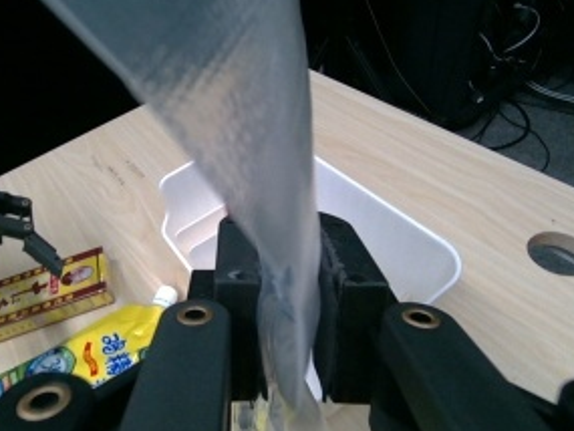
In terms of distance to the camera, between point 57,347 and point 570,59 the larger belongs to point 570,59.
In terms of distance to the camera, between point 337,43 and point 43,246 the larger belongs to point 337,43.
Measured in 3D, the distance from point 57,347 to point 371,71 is 154cm.
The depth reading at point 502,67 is 157cm.
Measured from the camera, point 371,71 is 166cm away.
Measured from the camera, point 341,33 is 158cm away.
